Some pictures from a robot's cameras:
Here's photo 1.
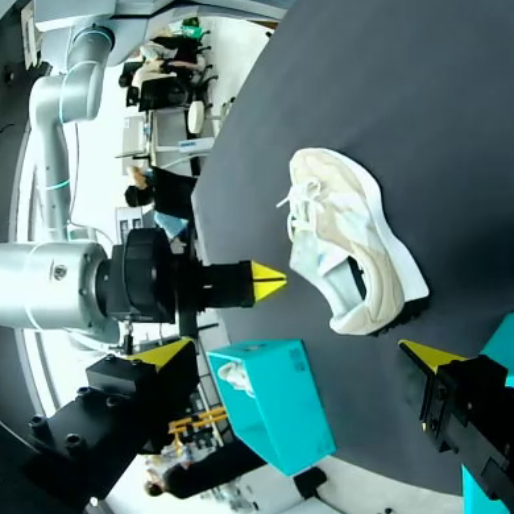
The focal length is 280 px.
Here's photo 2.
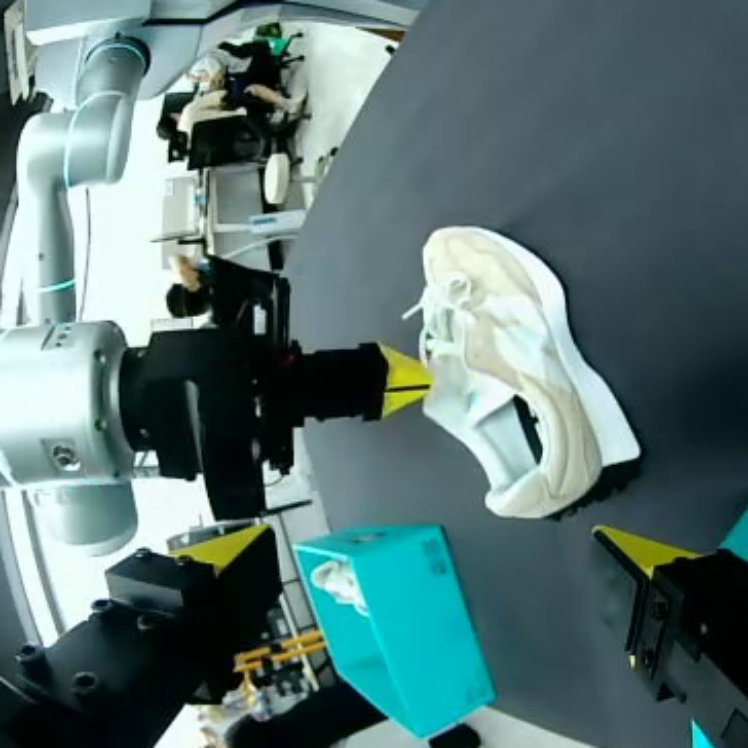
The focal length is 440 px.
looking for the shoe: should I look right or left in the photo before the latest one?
right
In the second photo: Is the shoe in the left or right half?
right
